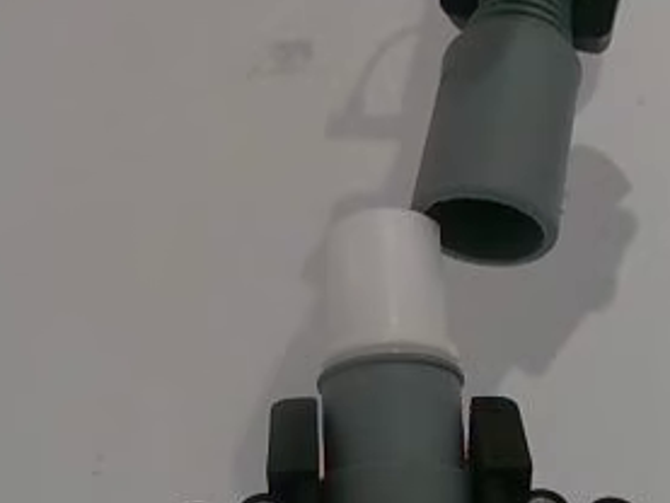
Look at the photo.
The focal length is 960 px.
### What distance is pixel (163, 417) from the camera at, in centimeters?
34.3 cm.

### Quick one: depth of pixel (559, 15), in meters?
0.188 m.

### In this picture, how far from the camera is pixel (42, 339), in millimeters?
381 mm.

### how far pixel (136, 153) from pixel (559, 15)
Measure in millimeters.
265 mm.

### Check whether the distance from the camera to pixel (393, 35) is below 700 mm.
Yes.

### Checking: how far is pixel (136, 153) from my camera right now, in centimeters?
42.0 cm.

